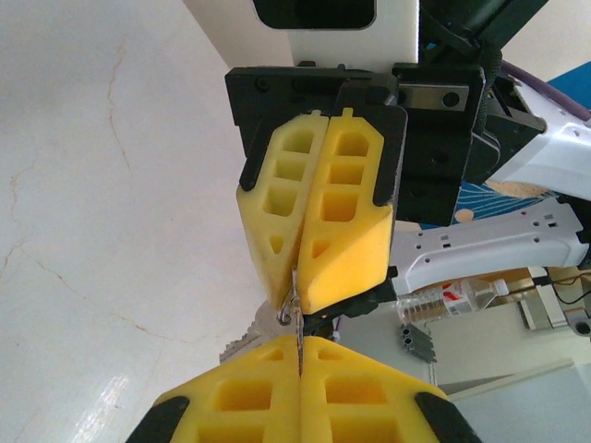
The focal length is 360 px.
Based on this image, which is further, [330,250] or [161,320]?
[161,320]

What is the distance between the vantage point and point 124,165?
0.349m

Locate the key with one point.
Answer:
(296, 325)

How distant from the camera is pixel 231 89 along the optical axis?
15.2cm

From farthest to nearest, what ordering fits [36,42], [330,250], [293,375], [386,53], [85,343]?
[36,42], [85,343], [386,53], [330,250], [293,375]

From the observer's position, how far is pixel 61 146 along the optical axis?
303mm

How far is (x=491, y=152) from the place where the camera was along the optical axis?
221 millimetres

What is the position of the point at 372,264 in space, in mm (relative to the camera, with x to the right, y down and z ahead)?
(23, 14, 112)

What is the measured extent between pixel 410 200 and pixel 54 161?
28.3 cm

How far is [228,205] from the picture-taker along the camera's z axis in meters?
0.464

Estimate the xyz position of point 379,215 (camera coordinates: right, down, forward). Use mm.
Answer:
(24, -1, 104)

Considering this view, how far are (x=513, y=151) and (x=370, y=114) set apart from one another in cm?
16.7

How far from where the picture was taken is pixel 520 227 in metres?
0.377

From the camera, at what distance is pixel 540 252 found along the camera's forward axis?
363 millimetres

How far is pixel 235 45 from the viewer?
0.625 metres

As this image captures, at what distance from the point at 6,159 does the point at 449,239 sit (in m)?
0.410

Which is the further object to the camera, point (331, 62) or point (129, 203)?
point (129, 203)

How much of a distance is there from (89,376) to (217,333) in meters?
0.133
